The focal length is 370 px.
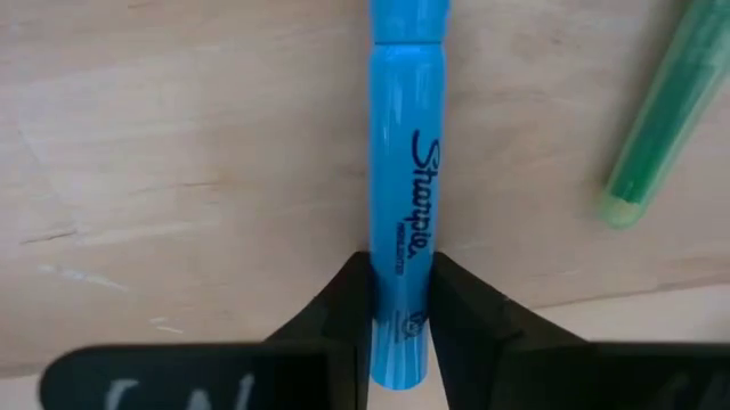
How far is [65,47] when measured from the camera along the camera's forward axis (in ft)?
0.291

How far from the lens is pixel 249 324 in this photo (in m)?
0.125

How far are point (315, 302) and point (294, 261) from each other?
4.3 cm

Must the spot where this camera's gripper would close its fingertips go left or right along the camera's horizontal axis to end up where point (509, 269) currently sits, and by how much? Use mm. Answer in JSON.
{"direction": "right", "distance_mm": 33}

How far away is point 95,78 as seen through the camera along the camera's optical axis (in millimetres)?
91

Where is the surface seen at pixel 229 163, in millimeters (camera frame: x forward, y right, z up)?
(100, -38, 12)

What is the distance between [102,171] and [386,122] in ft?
0.271

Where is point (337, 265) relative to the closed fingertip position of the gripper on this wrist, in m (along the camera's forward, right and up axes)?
(0.004, -0.020, 0.001)

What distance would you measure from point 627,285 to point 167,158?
0.466ft

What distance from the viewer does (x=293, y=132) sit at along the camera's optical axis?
0.096 m

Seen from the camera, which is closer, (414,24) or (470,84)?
(414,24)

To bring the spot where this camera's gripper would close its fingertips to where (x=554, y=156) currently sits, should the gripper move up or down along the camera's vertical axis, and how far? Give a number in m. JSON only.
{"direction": "up", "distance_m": 0.033}

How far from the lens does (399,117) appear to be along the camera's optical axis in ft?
0.242

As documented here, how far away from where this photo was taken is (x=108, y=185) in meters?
0.104

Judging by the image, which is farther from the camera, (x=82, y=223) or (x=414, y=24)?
(x=82, y=223)

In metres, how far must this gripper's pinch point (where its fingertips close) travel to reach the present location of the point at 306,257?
0.029

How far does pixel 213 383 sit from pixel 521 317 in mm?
53

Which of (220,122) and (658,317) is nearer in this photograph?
(220,122)

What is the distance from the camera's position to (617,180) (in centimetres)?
9.8

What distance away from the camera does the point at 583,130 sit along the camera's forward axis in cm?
9.4

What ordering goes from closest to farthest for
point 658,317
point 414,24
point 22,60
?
point 414,24 < point 22,60 < point 658,317

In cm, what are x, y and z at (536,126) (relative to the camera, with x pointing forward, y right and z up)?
(9.4, 4.3, 2.1)

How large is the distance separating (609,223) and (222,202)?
111 millimetres

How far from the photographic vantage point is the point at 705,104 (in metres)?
0.089

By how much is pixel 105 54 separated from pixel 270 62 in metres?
0.040

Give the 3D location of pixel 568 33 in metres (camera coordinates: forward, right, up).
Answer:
(0.085, 0.046, 0.041)

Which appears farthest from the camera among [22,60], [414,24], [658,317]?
[658,317]
